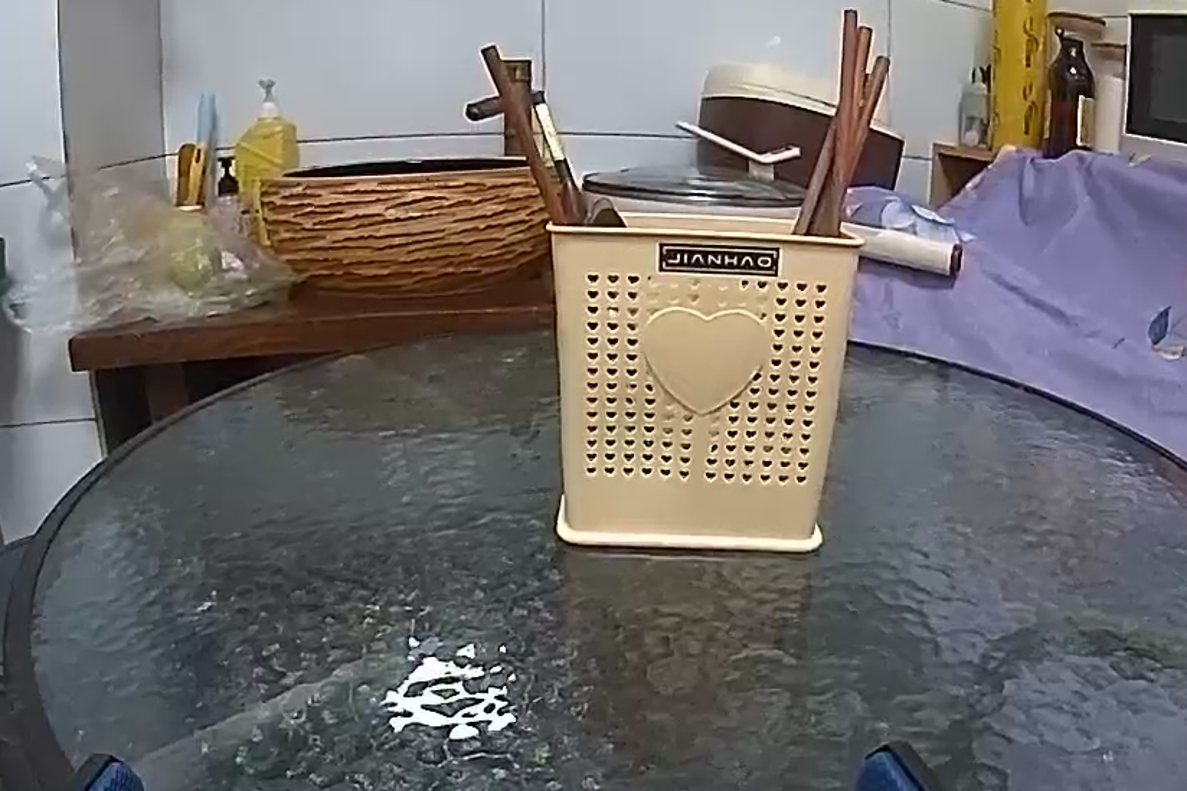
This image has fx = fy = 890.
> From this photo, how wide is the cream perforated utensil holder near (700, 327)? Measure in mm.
130 mm.
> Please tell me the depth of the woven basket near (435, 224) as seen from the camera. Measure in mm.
923 mm.
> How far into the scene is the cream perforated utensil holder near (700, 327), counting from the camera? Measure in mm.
383 mm.
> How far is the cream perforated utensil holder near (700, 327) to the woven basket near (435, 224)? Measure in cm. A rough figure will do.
61 cm.
